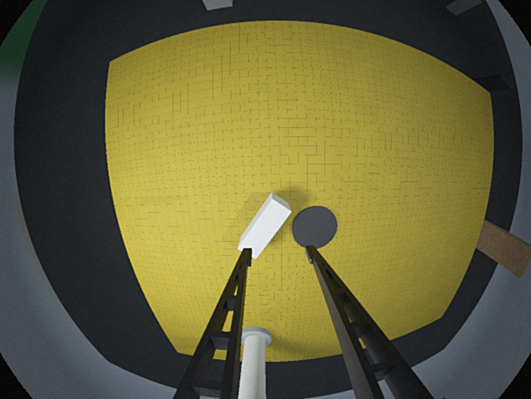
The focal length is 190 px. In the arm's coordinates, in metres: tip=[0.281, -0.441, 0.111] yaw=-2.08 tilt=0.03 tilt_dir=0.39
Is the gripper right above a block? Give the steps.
Block: pixel (265, 224)
Spot straight below the gripper: (272, 189)
Offset right in the image: about -0.013 m
Offset up in the image: about -0.045 m
Image right, in the arm's axes = (cos(yaw), sin(yaw)) = (cos(-2.08), sin(-2.08)) = (-0.487, -0.873)
Image up, in the arm's axes = (-sin(yaw), cos(yaw)) = (0.873, -0.487)
Move = offset right * image right + offset up * image up = -0.013 * (-0.487, -0.873) + (-0.045) * (0.873, -0.487) = (-0.033, 0.033) m
Goal = tip + move = (0.281, -0.441) + (-0.033, 0.033) = (0.248, -0.408) m
Length of the move = sqrt((-0.033)^2 + 0.033^2) = 0.047 m
Lined up (within 0.02 m)? 0.047 >= 0.02, so no
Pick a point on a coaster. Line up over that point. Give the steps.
Coaster: pixel (314, 227)
Spot straight below the gripper: (272, 189)
Offset right in the image: about 0.077 m
Offset up in the image: about -0.070 m
Image right, in the arm's axes = (cos(yaw), sin(yaw)) = (cos(-2.08), sin(-2.08)) = (-0.487, -0.873)
Image up, in the arm's axes = (-sin(yaw), cos(yaw)) = (0.873, -0.487)
Move = offset right * image right + offset up * image up = 0.077 * (-0.487, -0.873) + (-0.070) * (0.873, -0.487) = (-0.099, -0.033) m
Goal = tip + move = (0.281, -0.441) + (-0.099, -0.033) = (0.182, -0.474) m
Length of the move = sqrt((-0.099)^2 + (-0.033)^2) = 0.104 m
Already lined up (within 0.02 m)? 0.104 >= 0.02, so no
